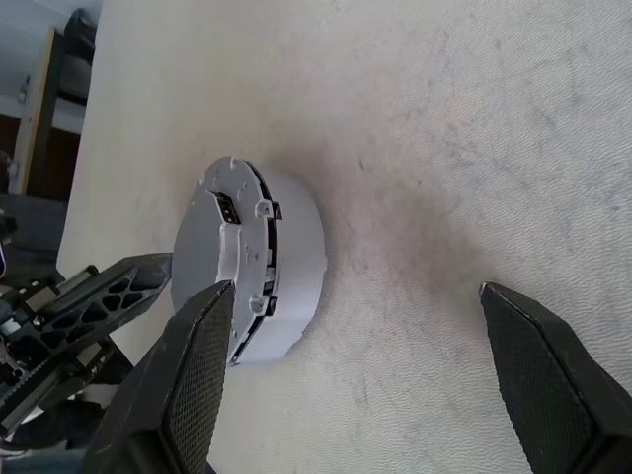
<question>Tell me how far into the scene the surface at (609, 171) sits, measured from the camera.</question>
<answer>8.9 cm</answer>
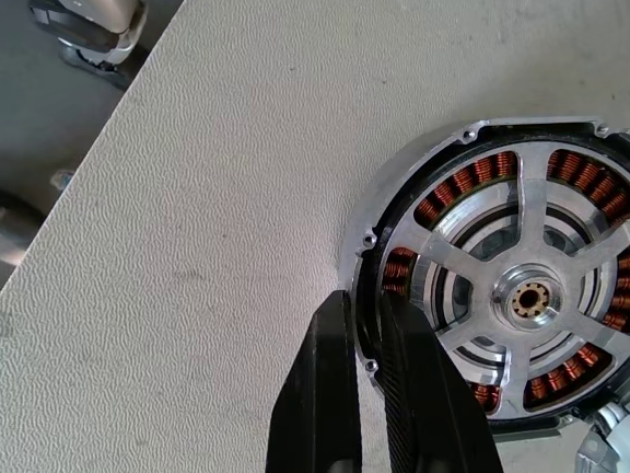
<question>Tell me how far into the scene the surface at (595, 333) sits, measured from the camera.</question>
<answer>10.7 cm</answer>
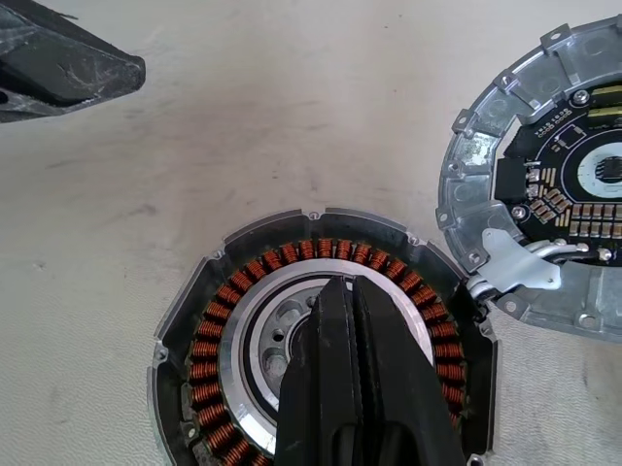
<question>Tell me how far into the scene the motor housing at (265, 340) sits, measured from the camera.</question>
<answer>10.0 cm</answer>
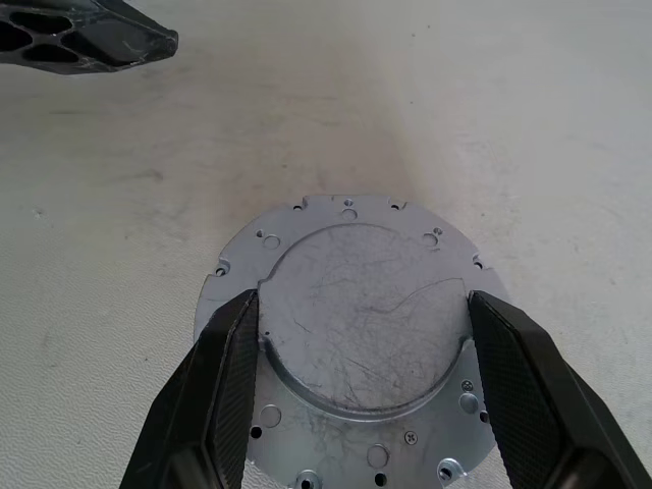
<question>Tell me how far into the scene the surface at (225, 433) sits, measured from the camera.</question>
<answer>6.8 cm</answer>
